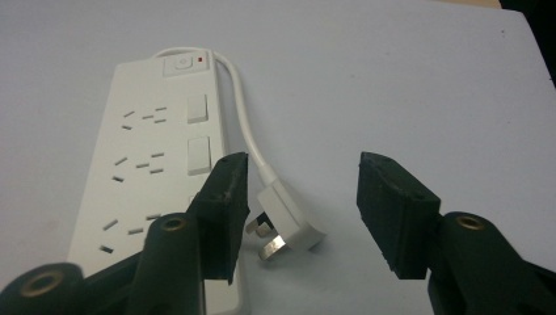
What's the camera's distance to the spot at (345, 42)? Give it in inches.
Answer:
Roughly 11.5 inches from the viewpoint.
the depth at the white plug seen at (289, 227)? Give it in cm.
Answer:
It's roughly 14.0 centimeters from the lens.
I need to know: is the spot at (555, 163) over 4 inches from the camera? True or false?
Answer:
true
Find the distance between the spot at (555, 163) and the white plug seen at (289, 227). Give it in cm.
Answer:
About 19.6 centimeters, straight-line.
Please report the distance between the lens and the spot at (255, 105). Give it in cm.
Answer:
24.2 centimeters from the camera.
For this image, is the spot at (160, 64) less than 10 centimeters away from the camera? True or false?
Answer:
false
